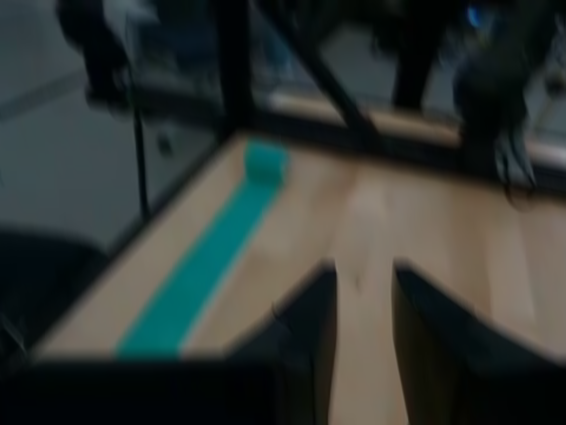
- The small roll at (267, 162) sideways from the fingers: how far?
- 3.3in left
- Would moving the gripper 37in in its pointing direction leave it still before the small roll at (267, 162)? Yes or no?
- no
